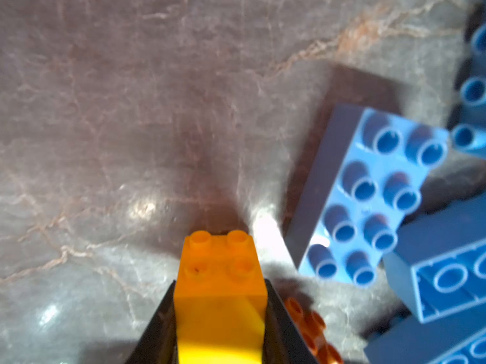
- To set a cup at the far right of the pair in the image, next to which object should it go, the yellow lego at x=220, y=292 or the studs-up blue brick at x=378, y=154?
= the studs-up blue brick
- After img = np.flipud(img), which side of the yellow lego at x=220, y=292 is the studs-up blue brick at x=378, y=154 on, right or left?
= right
